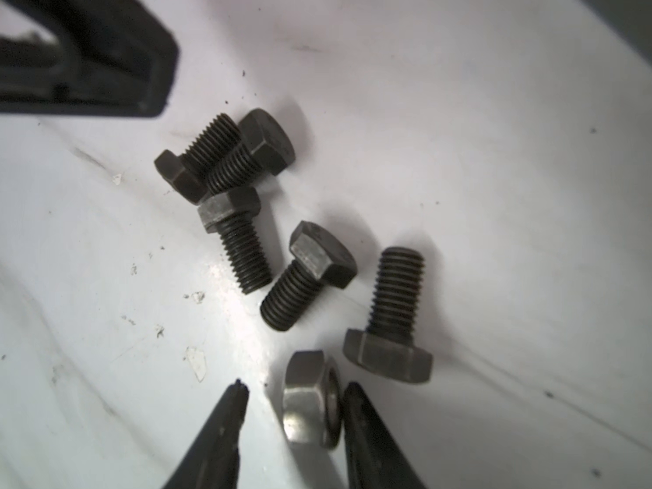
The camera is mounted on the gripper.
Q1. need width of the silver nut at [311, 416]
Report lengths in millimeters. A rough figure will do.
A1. 17 mm

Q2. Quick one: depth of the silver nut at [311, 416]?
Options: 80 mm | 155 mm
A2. 80 mm

